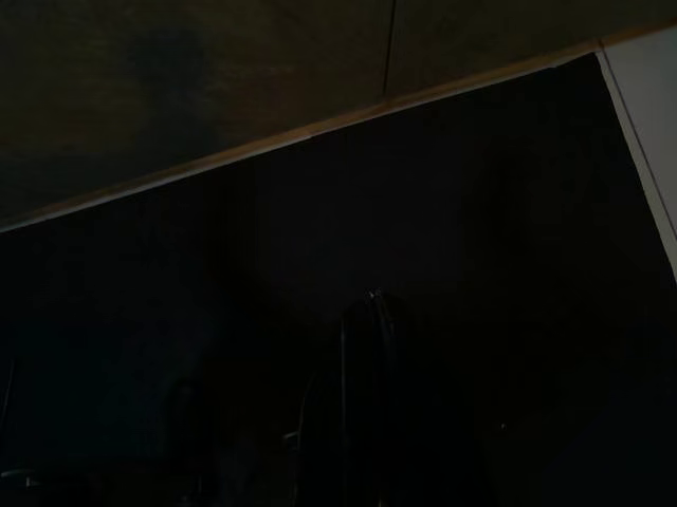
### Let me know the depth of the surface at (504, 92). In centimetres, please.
67.0 cm

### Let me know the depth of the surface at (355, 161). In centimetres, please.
67.9 cm

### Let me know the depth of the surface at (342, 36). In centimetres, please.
42.4 cm

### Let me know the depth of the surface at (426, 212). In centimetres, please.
66.4 cm

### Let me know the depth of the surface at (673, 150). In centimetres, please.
64.0 cm

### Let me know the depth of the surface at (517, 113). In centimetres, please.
66.7 cm

